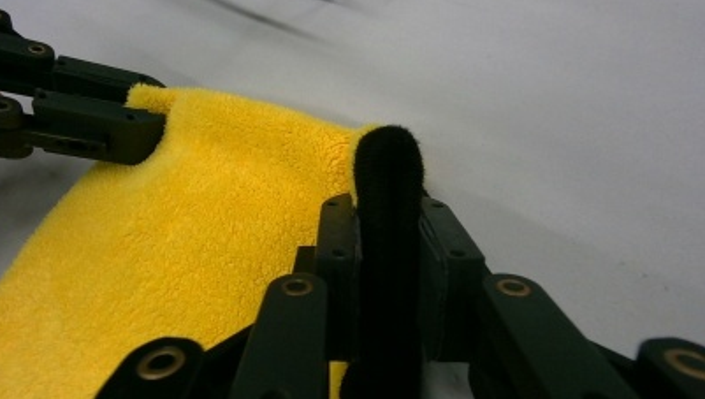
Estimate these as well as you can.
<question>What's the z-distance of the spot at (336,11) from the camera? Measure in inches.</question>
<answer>It's about 6.7 inches away.</answer>
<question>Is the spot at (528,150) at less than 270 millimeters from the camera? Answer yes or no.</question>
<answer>yes</answer>
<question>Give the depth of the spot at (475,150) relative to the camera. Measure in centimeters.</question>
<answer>It's 12.2 centimeters away.</answer>
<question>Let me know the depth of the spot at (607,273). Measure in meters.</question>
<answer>Approximately 0.097 meters.</answer>
